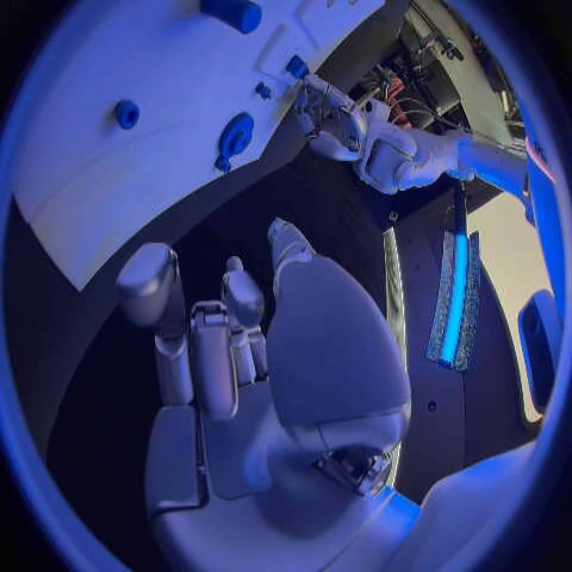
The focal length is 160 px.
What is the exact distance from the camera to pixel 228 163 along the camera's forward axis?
0.693 ft

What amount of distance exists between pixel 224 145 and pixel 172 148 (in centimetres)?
8.0

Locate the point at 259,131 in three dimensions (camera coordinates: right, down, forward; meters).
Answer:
(-0.042, -0.226, 0.241)

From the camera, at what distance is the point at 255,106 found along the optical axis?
17.3 cm

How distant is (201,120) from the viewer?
0.398ft

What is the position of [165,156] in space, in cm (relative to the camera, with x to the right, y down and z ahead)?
(-11.6, -10.3, 11.4)

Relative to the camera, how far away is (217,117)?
13.6 centimetres

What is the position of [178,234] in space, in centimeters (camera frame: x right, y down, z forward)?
(-20.5, -8.2, 27.1)

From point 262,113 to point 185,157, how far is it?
14.4cm

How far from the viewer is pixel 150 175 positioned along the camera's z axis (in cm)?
11.3

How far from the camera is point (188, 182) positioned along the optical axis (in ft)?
0.606

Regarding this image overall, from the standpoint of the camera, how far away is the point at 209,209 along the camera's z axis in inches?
13.10

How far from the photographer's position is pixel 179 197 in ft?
0.614

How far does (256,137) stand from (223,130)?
0.116m

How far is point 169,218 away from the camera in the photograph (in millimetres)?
215
